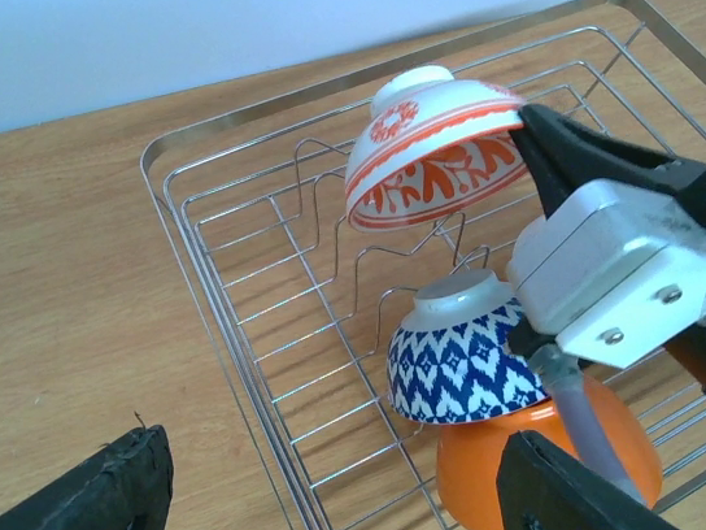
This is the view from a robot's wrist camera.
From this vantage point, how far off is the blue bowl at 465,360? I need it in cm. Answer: 25.9 cm.
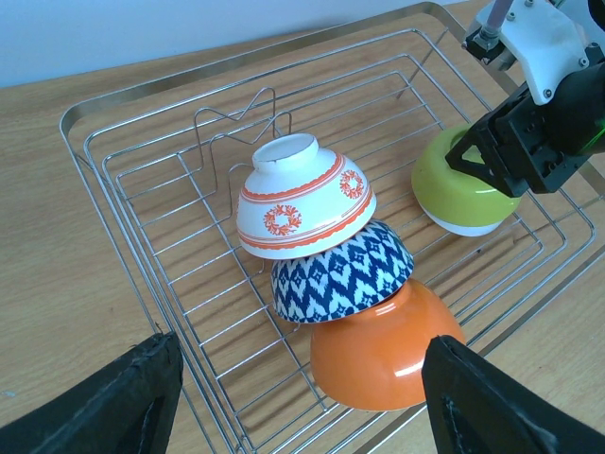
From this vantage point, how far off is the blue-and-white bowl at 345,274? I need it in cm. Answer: 24.4 cm.
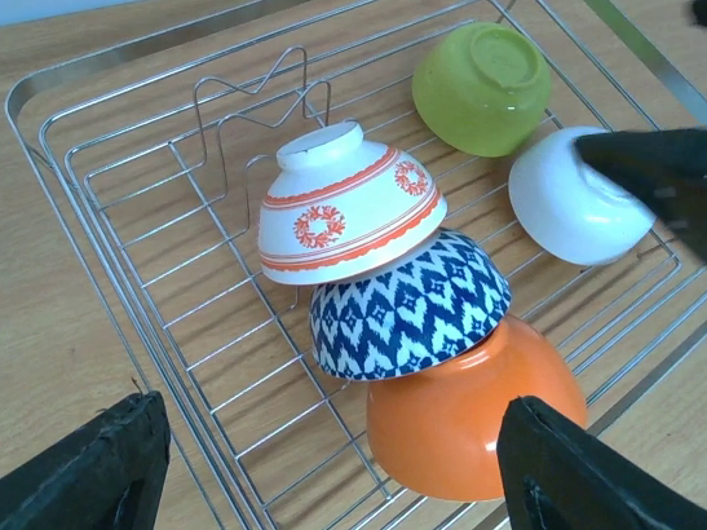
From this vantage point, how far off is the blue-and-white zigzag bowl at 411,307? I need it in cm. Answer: 23.9 cm.
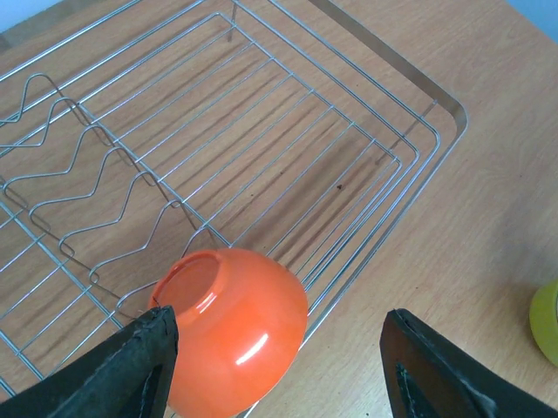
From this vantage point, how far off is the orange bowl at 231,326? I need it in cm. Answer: 19.3 cm.
